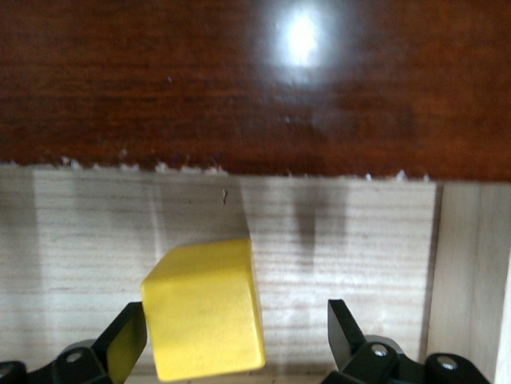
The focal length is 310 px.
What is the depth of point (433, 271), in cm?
18.0
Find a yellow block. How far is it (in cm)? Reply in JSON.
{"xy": [206, 318], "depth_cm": 13.1}
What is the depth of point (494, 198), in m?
0.134
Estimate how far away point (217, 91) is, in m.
0.086
